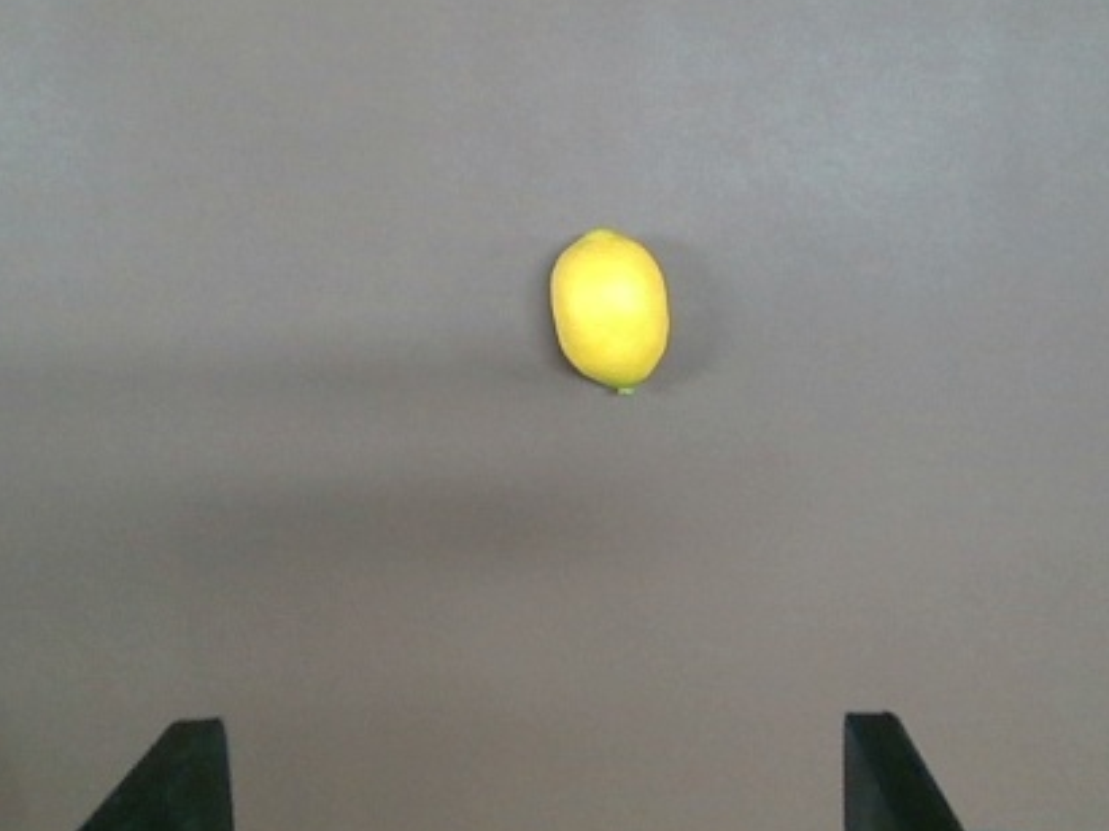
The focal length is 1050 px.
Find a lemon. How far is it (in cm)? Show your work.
Pixel: (605, 290)
Edge pixels: (609, 230), (609, 384)
Size in the image = 384 - 230 = 154 px
Actual size ≈ 8.3 cm
Distance = focal length * actual size / size in the image = 1050 * 8.3 / 154 = 56.6 cm
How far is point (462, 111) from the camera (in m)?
0.596
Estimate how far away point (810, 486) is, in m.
0.610
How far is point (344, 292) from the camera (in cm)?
61.0
